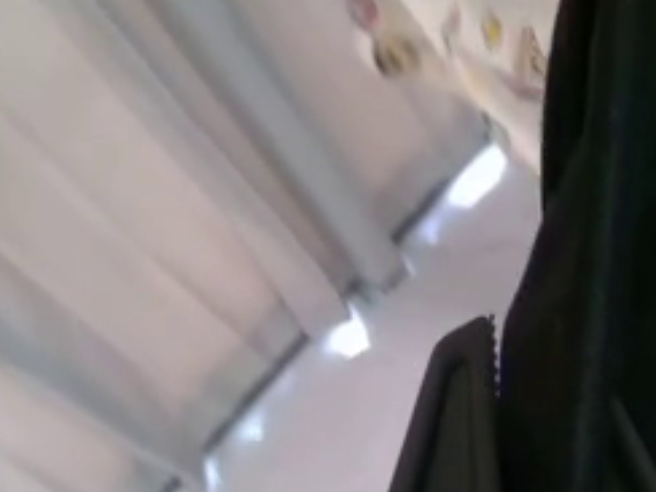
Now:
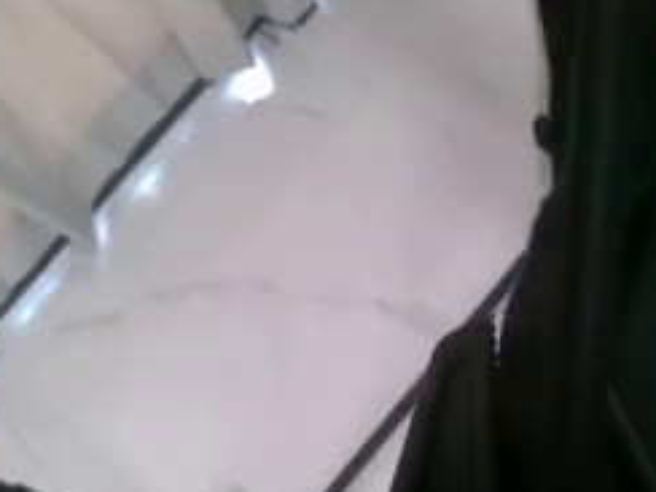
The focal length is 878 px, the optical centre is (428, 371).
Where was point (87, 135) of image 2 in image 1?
[203, 389]
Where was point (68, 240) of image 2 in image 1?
[180, 482]
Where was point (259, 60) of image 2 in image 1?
[355, 316]
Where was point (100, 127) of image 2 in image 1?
[214, 382]
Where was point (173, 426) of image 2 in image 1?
out of view
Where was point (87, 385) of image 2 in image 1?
out of view
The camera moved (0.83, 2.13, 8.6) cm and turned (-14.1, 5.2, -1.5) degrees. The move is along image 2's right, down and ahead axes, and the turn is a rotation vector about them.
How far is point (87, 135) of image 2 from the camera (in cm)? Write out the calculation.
Match in image 1: (203, 389)
Lens distortion: small
With the camera's turn undone = (203, 389) rotated by (14.1, -5.2, 1.5) degrees = (111, 159)
Disparity in x = 111 − 87 = 24 px
Pixels from centre = 111 − 428 = -317 px
Depth = (focal length × move right − pixels from centre × move ahead) ÷ disparity = (878 × 0.83 − (-317) × 8.6) ÷ 24 = (728.74 − (-2726.2)) ÷ 24 = 3454.94 ÷ 24 = 144.0 cm
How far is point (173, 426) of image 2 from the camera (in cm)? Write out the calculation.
Match in image 1: out of view, so can't triangulate
Depth ≈ 130.2 cm
